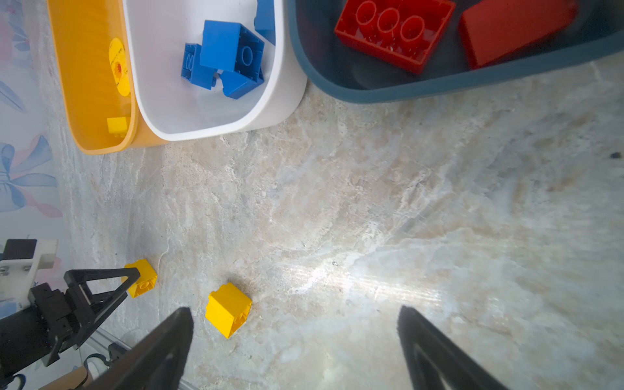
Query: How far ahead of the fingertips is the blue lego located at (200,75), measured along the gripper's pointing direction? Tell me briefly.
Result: I'd say 6.7 inches.
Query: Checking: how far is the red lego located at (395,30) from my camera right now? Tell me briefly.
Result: 5.4 inches or so.
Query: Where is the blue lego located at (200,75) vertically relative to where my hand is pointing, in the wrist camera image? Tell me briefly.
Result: I'd say 3.5 inches up.
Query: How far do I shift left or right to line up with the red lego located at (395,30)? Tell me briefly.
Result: Maybe 2.6 inches right.
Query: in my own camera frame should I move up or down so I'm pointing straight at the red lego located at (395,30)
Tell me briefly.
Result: Shift up.
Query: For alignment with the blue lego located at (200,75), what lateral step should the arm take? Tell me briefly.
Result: 3.4 inches left, approximately.
